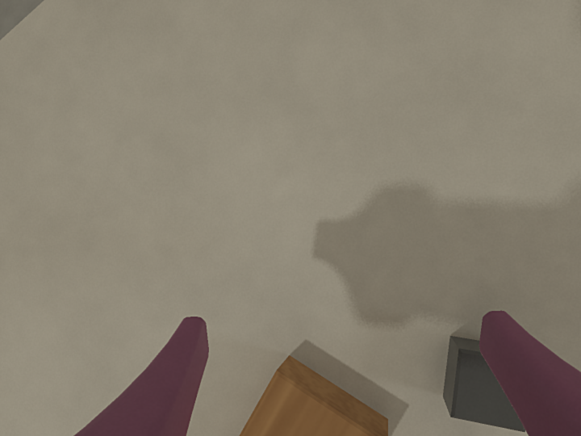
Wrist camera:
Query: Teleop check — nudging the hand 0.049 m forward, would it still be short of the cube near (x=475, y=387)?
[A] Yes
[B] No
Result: B
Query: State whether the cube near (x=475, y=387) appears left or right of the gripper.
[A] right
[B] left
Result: A
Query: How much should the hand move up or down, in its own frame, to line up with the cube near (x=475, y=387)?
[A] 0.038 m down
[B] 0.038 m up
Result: A
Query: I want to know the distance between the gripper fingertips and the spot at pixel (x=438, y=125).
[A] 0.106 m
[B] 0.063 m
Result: A
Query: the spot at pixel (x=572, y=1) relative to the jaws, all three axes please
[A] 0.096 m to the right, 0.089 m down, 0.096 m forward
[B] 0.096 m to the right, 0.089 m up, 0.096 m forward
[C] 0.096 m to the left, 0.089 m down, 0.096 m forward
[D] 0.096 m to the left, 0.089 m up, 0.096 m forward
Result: B
